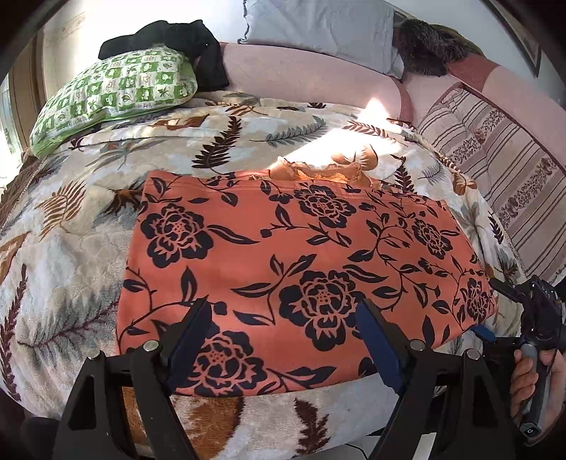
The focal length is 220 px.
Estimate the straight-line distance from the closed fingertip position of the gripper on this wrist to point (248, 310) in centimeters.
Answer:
4.5

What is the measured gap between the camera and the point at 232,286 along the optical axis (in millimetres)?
173

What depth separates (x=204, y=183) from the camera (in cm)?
24.9

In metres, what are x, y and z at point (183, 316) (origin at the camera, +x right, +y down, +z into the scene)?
(-0.076, 0.056, 0.149)

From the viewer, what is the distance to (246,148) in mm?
365

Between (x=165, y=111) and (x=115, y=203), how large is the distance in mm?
362

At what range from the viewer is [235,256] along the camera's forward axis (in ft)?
0.636

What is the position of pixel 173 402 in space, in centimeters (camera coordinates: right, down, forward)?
(-9.0, 13.2, 12.7)

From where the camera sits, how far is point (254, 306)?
16.6 cm

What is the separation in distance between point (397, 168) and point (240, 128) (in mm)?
353

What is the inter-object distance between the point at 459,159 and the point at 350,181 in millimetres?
540

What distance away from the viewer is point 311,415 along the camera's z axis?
5.61 inches

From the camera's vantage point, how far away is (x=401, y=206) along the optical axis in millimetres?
306

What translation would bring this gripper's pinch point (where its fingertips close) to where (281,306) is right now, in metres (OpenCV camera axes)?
(-0.001, 0.016, 0.038)

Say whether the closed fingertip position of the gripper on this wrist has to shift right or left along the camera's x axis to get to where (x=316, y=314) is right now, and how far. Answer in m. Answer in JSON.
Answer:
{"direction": "right", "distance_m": 0.028}

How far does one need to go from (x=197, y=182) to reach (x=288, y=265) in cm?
15.5

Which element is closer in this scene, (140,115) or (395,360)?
(395,360)

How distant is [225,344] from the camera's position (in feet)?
0.474

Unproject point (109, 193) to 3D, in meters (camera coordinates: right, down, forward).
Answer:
(-0.252, -0.073, 0.238)

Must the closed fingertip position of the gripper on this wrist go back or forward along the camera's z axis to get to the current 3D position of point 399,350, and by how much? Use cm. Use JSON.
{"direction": "back", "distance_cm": 6.4}

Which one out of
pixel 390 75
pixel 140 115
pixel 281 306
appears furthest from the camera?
pixel 390 75

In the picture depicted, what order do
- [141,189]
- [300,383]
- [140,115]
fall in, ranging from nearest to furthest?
[300,383] < [141,189] < [140,115]

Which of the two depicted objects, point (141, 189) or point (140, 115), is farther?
point (140, 115)

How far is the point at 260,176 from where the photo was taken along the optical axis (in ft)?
0.955

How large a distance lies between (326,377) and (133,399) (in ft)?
0.547

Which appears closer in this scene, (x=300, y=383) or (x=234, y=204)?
(x=300, y=383)

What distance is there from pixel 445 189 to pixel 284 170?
17.34 inches
